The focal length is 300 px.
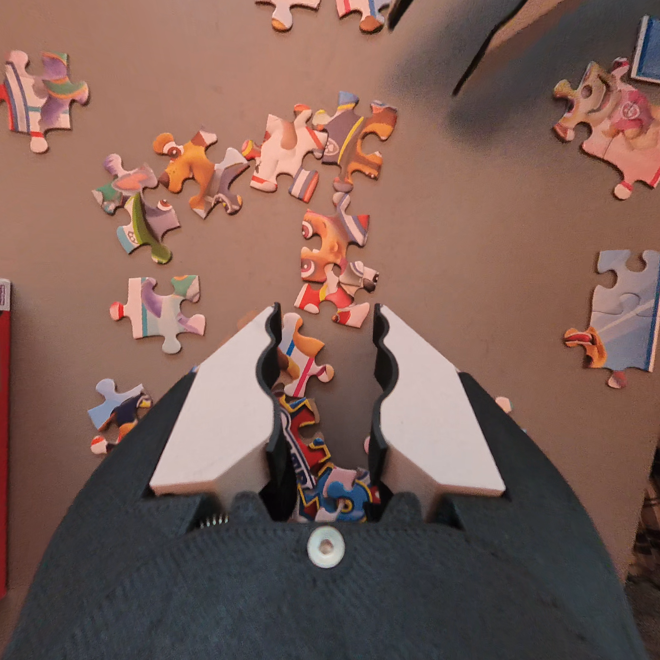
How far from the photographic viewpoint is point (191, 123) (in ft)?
0.541

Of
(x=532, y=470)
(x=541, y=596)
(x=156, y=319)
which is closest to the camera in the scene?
(x=541, y=596)

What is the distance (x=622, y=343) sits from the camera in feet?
0.560

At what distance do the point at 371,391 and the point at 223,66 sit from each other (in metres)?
0.194

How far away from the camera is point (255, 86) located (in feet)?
0.543

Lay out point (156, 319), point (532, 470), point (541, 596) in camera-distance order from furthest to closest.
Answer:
point (156, 319) > point (532, 470) > point (541, 596)

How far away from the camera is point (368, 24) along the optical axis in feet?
0.540

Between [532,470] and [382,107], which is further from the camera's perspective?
[382,107]

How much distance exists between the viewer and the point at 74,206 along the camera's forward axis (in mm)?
165

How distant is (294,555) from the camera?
47 mm

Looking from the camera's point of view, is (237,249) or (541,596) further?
(237,249)

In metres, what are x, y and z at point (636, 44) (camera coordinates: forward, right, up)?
(0.169, 0.165, 0.154)

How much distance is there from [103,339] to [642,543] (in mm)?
470

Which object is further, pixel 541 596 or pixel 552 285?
pixel 552 285

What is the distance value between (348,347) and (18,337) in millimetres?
183

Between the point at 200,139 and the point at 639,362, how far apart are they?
275 millimetres

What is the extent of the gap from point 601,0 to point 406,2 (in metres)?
0.118

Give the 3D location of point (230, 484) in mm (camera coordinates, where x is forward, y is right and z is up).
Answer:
(63, -21, -33)

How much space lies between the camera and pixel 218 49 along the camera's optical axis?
165 millimetres

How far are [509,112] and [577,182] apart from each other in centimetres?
5.4

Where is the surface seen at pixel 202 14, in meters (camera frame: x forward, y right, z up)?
(0.164, -0.068, 0.166)

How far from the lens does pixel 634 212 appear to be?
17.1cm

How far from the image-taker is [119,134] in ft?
0.540
